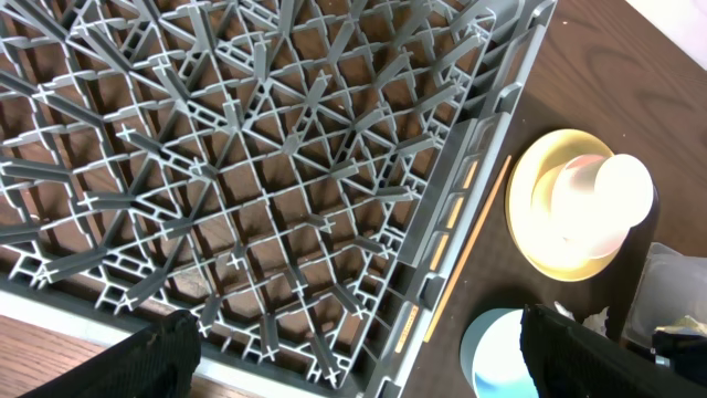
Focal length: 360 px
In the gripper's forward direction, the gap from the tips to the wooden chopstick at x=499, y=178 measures 0.328 meters.
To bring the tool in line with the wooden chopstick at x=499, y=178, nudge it right.
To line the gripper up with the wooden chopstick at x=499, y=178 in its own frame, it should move 0.173 meters to the right and 0.094 meters down.
